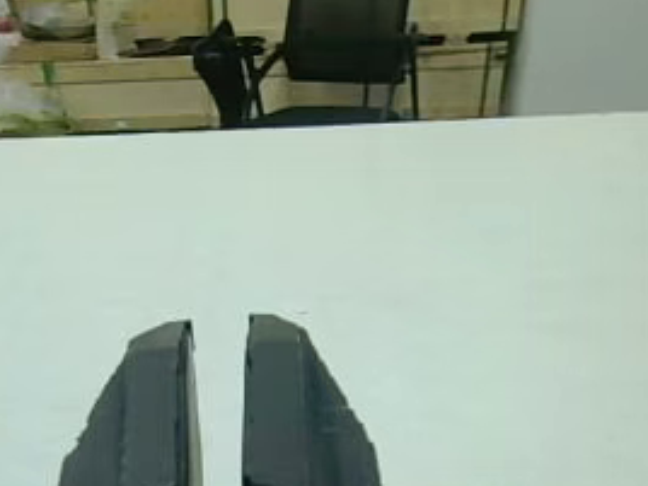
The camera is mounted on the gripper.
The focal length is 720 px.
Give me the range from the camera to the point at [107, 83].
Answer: 2.79 m
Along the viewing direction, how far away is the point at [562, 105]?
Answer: 2.70 m
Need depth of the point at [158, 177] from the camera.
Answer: 0.55 m
